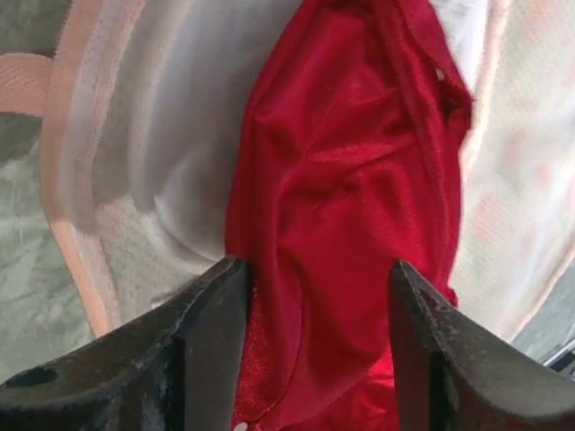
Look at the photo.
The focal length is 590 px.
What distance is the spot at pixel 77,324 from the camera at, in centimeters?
Roughly 20.2cm.
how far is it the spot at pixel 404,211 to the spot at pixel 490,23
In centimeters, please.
8.2cm
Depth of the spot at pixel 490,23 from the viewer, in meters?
0.220m from the camera.
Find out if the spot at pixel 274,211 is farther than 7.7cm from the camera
yes
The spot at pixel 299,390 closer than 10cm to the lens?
no
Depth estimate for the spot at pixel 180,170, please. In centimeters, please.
The spot at pixel 180,170 sits about 18.3cm away.
